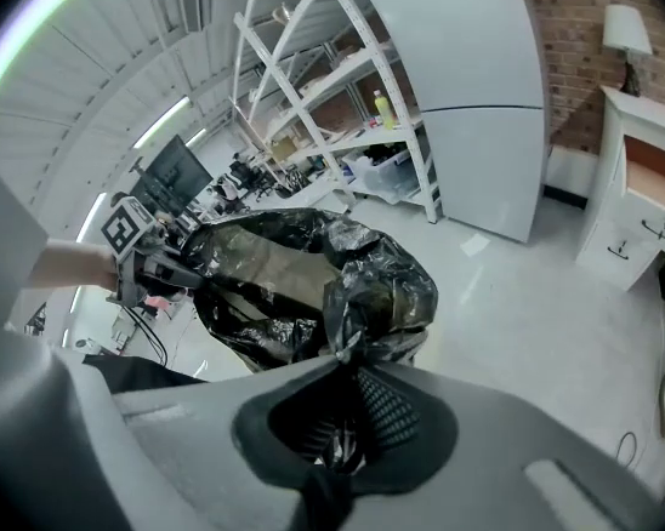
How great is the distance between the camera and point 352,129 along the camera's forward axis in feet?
4.888

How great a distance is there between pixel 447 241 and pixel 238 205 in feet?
16.322

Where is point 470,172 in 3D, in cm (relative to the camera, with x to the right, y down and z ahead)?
(64.9, -44.9, 68.5)

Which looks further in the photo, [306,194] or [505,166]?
[306,194]

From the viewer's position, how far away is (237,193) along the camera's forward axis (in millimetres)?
4201

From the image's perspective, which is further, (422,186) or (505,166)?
(422,186)

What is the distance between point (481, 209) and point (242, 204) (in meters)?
5.284

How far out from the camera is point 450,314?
743mm

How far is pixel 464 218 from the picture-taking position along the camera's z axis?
0.921m

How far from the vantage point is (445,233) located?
40.41 inches

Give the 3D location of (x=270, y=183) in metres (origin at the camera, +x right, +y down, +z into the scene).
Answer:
(-1.708, -2.209, 4.645)

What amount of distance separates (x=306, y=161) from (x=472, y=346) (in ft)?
9.957

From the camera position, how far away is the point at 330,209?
1641 mm

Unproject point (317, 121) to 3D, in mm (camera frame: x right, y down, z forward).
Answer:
(-249, -2073, 2264)

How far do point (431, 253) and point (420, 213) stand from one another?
1.336 feet

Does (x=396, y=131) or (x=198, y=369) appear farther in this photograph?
(x=198, y=369)

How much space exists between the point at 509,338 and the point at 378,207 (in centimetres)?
136.8

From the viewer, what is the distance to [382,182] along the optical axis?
41.83 inches

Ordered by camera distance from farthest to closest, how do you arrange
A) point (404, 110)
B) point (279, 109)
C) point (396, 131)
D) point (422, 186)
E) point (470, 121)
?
point (279, 109), point (422, 186), point (396, 131), point (404, 110), point (470, 121)

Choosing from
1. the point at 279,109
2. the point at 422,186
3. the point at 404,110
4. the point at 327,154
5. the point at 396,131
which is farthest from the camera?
the point at 279,109

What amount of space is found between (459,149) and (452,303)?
73.1 centimetres

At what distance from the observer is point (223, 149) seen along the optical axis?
16.362 ft

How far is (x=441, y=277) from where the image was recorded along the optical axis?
88.1cm
